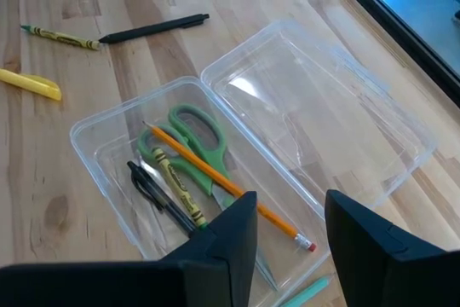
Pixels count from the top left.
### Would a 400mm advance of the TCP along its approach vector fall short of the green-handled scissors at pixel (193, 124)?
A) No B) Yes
A) No

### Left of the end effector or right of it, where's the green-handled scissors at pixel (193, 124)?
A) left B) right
A) left

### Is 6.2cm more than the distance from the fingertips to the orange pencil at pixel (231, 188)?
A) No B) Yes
A) No

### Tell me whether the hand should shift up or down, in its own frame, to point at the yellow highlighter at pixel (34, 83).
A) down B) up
B) up

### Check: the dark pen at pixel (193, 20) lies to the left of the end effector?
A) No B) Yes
B) Yes

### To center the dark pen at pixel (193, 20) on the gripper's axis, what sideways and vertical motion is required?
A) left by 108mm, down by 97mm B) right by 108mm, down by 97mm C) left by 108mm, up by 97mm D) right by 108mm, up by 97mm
C) left by 108mm, up by 97mm

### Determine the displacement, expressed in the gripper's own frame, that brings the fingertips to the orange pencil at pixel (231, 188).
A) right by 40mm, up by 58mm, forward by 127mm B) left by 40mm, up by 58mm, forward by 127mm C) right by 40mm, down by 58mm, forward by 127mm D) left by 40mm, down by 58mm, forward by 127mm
D) left by 40mm, down by 58mm, forward by 127mm

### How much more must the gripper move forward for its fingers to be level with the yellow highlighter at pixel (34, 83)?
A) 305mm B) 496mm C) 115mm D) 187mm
D) 187mm

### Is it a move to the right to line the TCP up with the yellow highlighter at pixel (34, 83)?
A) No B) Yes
A) No

